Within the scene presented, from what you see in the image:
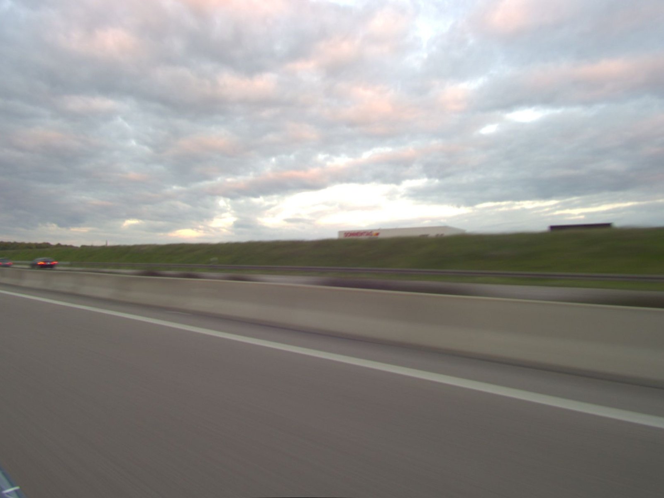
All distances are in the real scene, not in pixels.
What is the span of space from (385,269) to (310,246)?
15372 millimetres

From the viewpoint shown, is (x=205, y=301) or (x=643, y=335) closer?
(x=643, y=335)

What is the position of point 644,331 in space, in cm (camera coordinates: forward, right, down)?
(495, 354, 91)

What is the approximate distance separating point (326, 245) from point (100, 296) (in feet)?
91.7

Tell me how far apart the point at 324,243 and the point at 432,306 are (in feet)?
114

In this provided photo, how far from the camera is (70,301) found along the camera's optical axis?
1308cm

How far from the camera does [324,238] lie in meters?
44.1

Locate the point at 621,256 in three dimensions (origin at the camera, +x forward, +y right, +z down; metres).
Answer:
(25.56, 16.96, 0.45)

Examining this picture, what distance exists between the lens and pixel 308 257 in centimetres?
3987

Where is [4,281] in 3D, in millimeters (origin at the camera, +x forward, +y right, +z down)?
(20894, -17372, 1654)

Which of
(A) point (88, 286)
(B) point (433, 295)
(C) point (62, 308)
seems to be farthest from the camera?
(A) point (88, 286)

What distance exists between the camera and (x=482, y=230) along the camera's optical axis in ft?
109

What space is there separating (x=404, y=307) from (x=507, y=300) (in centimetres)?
156

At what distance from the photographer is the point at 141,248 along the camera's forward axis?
6249cm

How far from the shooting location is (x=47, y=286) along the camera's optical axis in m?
16.8

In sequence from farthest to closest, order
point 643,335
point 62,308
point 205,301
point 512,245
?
point 512,245, point 62,308, point 205,301, point 643,335

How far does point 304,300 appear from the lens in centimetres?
798

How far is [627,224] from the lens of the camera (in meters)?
27.8

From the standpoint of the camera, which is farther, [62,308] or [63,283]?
[63,283]

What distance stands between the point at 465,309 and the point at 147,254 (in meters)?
59.4

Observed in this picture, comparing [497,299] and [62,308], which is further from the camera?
[62,308]

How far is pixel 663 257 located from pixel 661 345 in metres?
24.3

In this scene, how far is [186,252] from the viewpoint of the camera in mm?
53615
